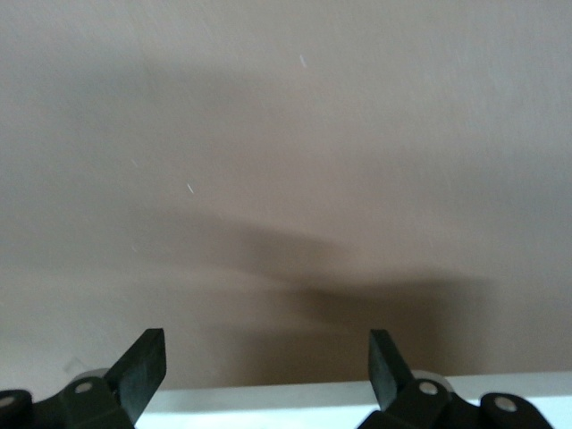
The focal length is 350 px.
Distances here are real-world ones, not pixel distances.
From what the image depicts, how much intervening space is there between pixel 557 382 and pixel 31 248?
12.01 inches

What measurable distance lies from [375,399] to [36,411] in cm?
12.2

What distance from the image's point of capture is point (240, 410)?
0.147 meters

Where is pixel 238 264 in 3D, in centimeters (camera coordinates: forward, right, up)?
(22.1, -3.2, -3.0)

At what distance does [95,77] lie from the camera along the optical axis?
187 millimetres

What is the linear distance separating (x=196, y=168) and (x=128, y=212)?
54 millimetres

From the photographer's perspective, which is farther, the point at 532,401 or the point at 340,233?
the point at 340,233

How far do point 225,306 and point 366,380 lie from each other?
0.114 metres

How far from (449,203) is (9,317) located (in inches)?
12.34

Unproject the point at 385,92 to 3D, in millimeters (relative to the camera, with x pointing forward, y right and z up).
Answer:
(177, 50, 64)

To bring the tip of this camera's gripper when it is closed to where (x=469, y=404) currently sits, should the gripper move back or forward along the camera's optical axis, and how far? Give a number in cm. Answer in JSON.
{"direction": "back", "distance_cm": 5.9}

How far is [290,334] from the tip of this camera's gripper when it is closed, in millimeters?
76

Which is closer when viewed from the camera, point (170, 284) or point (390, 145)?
point (390, 145)

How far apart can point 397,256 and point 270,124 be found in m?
0.108

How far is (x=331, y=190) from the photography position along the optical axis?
7.79 inches

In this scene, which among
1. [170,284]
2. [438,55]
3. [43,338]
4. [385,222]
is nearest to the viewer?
[438,55]

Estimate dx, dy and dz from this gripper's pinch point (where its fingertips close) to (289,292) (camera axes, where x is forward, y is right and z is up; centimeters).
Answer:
(6.0, 1.1, 1.4)

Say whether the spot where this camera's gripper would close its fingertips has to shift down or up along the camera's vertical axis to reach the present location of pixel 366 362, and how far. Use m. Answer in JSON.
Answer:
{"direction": "down", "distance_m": 0.038}

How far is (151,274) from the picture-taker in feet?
0.752

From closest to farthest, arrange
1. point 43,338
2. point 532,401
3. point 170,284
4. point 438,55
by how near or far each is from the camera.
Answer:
1. point 532,401
2. point 438,55
3. point 170,284
4. point 43,338

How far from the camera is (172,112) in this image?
0.190 m

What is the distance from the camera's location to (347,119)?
7.21 inches

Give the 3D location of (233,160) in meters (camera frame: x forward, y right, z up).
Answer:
(0.197, -0.031, 0.033)

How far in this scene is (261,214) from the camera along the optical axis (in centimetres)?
20.7

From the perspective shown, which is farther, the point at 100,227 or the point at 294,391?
the point at 100,227

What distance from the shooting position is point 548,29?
0.161 metres

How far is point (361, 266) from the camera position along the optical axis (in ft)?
0.700
